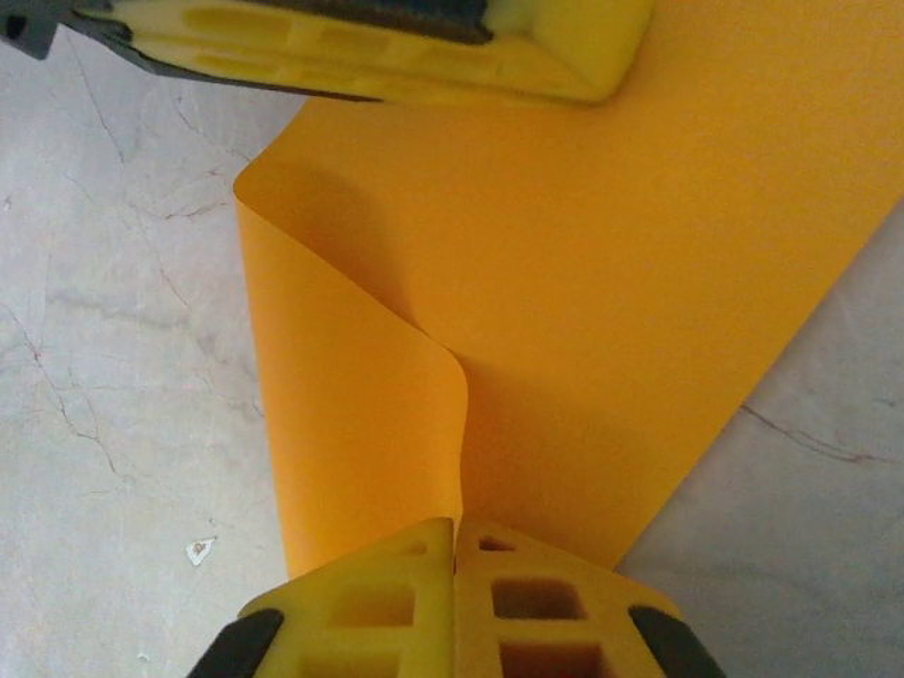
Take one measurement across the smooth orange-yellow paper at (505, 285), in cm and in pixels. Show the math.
Actual span ≈ 10.5 cm
Endpoints: (248, 291), (836, 278)
Apparent span = √((836 − 248)² + (291 − 278)²) = 588 px
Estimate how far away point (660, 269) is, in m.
0.08
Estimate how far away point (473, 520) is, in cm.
8.8
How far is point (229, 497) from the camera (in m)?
0.12
